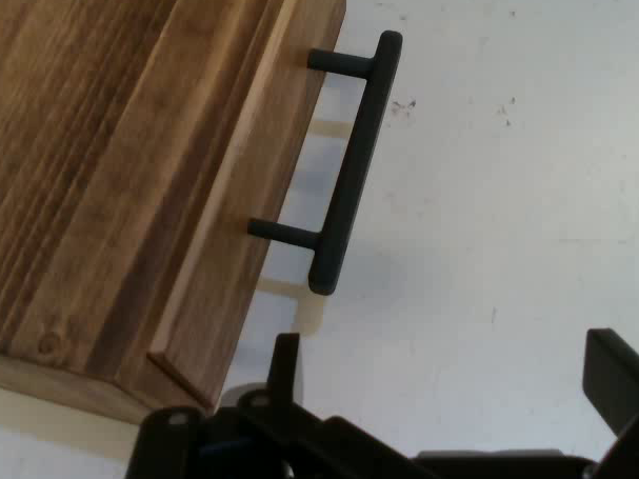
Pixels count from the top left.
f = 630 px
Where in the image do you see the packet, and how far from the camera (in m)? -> not found
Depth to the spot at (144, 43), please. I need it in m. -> ~0.329 meters
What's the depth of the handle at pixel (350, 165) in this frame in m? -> ~0.373 meters
